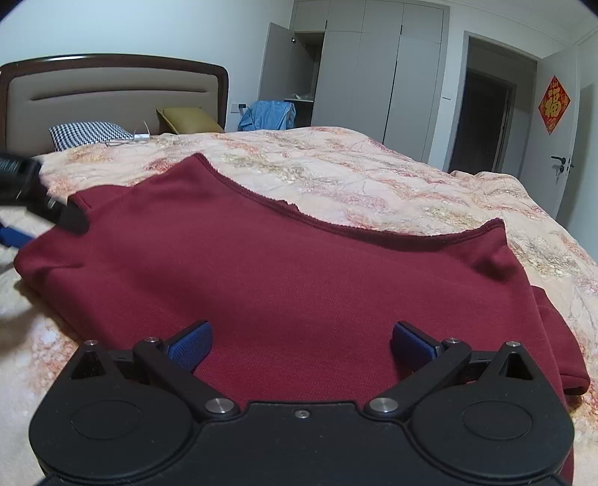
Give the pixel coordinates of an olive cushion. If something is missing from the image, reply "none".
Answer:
(x=187, y=120)
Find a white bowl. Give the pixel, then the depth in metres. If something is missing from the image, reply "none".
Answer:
none
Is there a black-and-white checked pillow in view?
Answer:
Yes
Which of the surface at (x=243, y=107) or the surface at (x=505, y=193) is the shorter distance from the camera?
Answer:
surface at (x=505, y=193)
